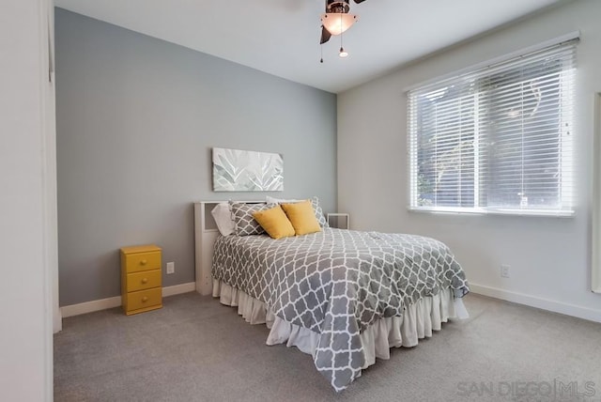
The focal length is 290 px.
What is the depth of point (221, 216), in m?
3.137
